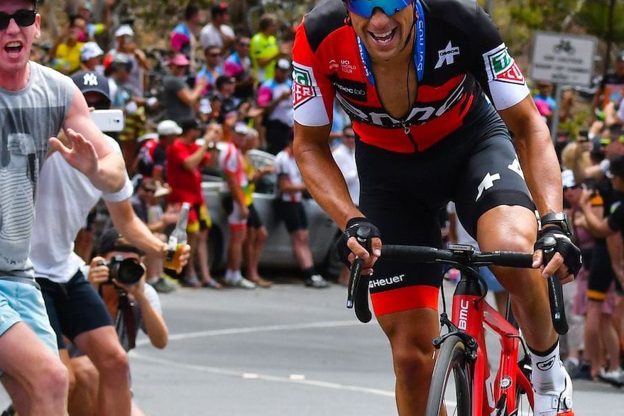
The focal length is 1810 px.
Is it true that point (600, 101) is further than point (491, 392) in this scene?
Yes

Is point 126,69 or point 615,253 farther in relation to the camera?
point 126,69

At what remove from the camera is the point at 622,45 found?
4518cm

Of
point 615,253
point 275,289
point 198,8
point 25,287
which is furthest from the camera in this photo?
point 198,8

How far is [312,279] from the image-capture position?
2556cm

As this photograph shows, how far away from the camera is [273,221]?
25262mm

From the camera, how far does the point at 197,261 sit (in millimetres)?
24099

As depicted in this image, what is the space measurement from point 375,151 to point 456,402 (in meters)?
1.19

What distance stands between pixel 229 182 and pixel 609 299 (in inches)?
277

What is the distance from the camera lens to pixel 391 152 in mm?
6723

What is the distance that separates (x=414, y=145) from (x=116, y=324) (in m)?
4.88

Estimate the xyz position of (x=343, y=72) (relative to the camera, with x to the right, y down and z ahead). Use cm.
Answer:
(11, -48, 643)

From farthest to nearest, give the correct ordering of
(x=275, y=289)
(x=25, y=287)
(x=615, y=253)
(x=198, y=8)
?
(x=198, y=8) > (x=275, y=289) > (x=615, y=253) > (x=25, y=287)

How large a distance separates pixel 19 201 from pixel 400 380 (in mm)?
2064

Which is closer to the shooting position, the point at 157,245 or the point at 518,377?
the point at 518,377

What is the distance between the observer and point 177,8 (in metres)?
41.3

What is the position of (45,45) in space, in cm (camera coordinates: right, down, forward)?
(-410, -250, 2779)

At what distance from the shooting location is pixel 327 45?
639cm

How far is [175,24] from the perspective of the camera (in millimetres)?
41590

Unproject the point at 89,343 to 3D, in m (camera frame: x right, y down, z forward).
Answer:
(-1.16, 0.70, 9.35)

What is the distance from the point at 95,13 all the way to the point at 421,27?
76.2 feet

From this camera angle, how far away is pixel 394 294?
6.50 meters

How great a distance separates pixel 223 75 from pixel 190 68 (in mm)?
2279
